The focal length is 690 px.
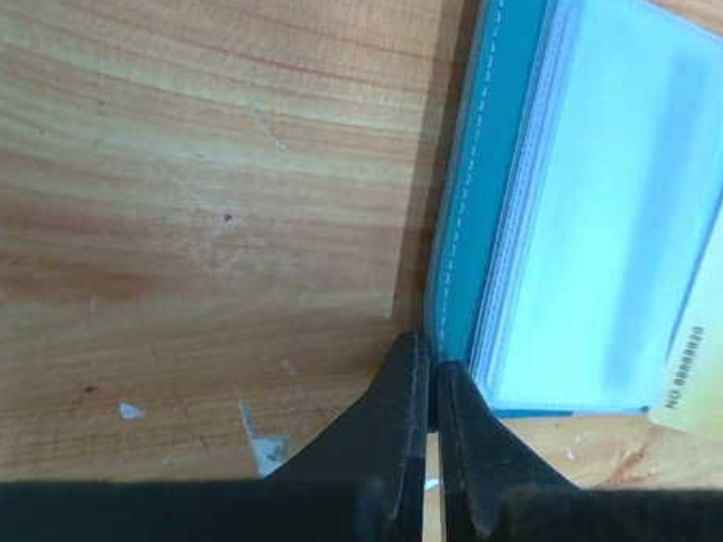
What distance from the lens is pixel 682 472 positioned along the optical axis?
0.213 metres

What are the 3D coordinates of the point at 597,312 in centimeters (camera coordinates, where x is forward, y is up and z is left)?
(15.9, -1.0, -5.6)

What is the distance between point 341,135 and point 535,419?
0.090m

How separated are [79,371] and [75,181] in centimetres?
3.1

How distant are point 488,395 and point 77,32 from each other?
0.104 m

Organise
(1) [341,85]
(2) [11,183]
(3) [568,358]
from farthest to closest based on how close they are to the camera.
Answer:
(3) [568,358] > (1) [341,85] > (2) [11,183]

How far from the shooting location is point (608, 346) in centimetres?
16.3

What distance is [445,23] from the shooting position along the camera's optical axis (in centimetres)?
14.2

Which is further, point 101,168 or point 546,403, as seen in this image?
point 546,403

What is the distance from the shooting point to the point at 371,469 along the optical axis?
0.281ft

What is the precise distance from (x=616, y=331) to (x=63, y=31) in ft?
0.425

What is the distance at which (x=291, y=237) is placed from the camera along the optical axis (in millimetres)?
134

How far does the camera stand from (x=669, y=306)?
16.7 centimetres

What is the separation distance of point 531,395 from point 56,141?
0.108m

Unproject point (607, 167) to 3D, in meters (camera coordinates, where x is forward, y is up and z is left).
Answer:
(0.150, 0.023, -0.055)

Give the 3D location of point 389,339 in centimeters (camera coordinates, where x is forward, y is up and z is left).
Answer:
(14.9, -1.5, -0.6)

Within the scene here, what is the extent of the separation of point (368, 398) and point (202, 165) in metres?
0.049

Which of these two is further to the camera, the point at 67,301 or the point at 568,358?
the point at 568,358

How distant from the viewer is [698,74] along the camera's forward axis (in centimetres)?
15.4

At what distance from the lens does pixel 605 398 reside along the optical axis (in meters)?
0.166

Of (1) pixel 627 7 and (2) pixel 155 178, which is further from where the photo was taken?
(1) pixel 627 7

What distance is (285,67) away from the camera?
0.127 m

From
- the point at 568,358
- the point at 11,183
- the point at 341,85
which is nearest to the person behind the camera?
the point at 11,183
